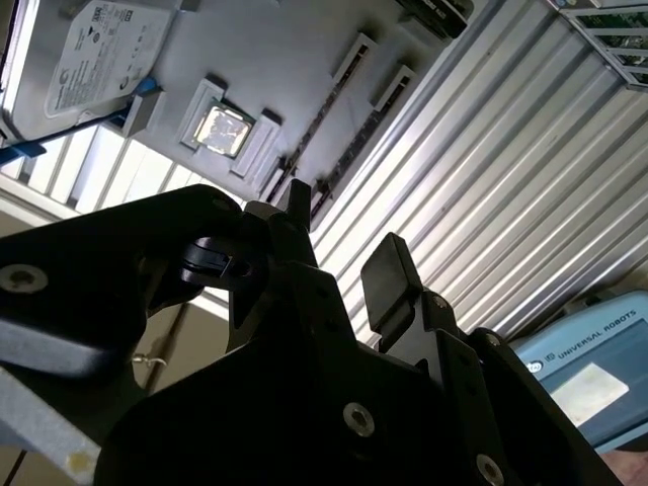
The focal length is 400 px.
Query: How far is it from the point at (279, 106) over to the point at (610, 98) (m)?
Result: 0.26 meters
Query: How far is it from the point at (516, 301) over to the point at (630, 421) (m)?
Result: 0.21 meters
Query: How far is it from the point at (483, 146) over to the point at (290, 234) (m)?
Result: 0.27 meters
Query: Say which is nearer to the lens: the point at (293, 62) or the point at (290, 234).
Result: the point at (290, 234)
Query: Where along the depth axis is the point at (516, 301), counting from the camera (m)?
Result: 0.41 meters
